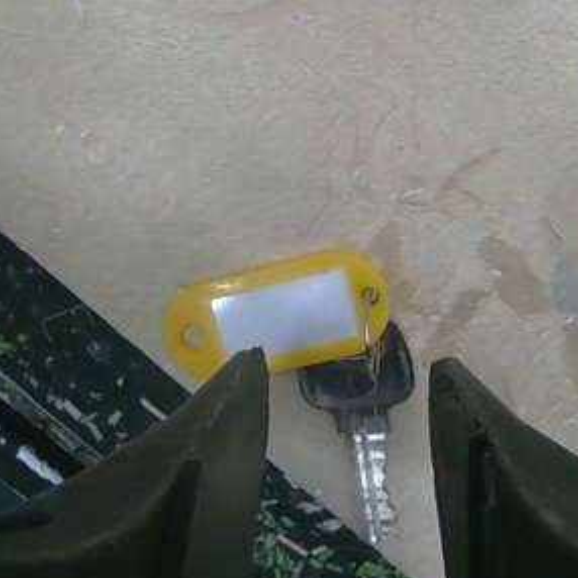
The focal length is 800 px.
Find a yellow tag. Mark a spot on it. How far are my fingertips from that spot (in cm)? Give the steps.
Where the fingertips would meet: pixel (346, 380), depth ~ 15.0 cm
Yellow tag: pixel (314, 306), depth ~ 16.5 cm
Ahead = object depth - fingertip depth = 16.5 - 15.0 = 1.5 cm
Right of the fingertips ~ -0.7 cm
Down from the fingertips ~ -1.4 cm
Distance = sqrt(ahead**2 + right**2 + down**2) = sqrt(1.5**2 + (-0.7)**2 + (-1.4)**2) = 2.2 cm
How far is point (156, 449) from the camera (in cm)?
9.9
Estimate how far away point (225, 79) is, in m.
0.157
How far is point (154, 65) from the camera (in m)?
0.158
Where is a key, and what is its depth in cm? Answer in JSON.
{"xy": [342, 387], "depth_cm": 16.9}
